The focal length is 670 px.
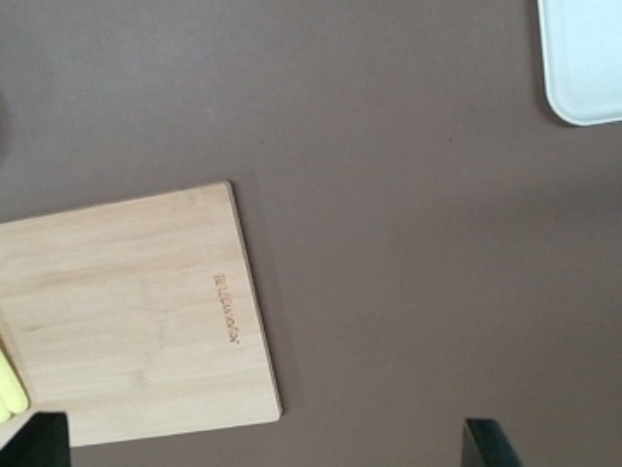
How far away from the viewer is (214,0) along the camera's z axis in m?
0.58

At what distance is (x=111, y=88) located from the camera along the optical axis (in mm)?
603

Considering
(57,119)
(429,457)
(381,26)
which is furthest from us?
(429,457)

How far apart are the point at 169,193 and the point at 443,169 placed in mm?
249

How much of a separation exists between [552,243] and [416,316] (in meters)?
0.14

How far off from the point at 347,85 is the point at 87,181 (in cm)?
26.0

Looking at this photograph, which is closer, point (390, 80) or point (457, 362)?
point (390, 80)

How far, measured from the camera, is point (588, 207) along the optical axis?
1.944ft

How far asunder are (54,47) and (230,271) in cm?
26.0

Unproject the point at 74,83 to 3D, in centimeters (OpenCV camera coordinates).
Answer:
(-21.7, -13.8, 60.5)

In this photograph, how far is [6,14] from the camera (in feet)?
1.95

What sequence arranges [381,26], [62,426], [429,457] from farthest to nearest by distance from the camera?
[429,457], [381,26], [62,426]

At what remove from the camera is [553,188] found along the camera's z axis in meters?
0.59

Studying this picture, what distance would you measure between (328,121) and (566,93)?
20.6 centimetres

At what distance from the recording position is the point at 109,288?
2.096 feet

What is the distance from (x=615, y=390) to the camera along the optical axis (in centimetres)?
63.4

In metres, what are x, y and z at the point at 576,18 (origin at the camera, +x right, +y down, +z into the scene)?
(0.223, -0.181, 0.552)

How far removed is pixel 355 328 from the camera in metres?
0.64

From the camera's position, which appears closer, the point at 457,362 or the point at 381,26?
the point at 381,26

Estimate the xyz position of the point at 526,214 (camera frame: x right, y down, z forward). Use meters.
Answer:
(0.193, -0.017, 0.600)

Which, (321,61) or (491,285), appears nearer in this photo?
(321,61)

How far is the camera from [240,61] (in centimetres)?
58.8

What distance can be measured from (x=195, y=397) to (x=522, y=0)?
18.62 inches
